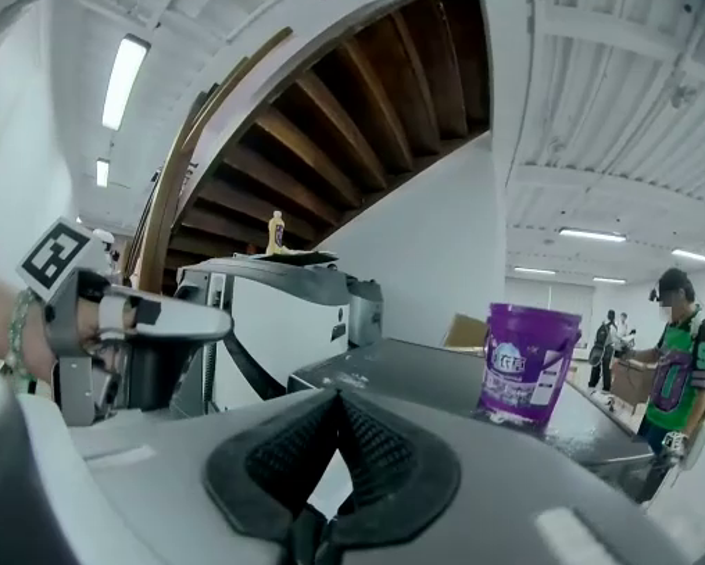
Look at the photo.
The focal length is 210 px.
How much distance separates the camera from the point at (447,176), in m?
1.595
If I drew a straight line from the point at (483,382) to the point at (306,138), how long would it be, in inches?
55.4
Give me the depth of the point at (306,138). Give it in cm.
110.9
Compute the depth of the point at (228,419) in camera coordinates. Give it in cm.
6.5
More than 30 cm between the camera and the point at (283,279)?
yes
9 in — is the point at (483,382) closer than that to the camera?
no
